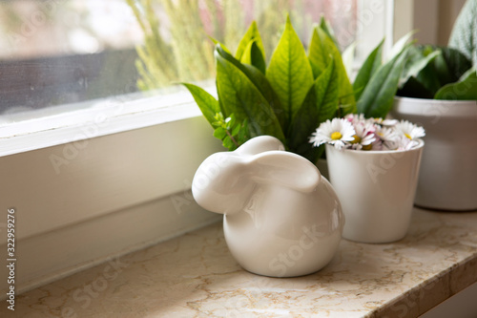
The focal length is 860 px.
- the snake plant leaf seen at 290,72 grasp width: 4.5 cm
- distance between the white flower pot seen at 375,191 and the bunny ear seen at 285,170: 12.2 cm
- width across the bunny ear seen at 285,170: 2.9 cm
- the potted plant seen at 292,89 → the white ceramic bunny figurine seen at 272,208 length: 16.2 cm
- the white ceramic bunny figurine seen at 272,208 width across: 13.9 cm
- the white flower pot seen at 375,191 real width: 9.0 cm
